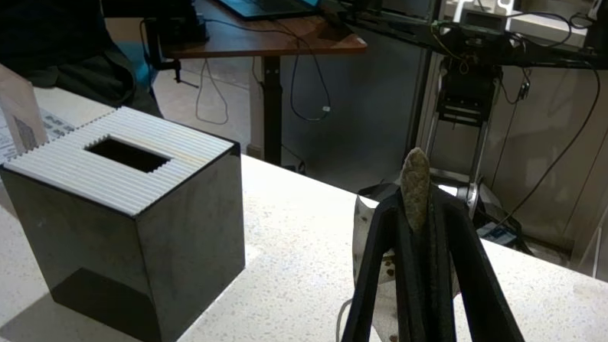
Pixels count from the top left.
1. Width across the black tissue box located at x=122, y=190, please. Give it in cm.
Close to 19.1 cm.
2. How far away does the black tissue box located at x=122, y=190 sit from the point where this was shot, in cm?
Its depth is about 37.7 cm.
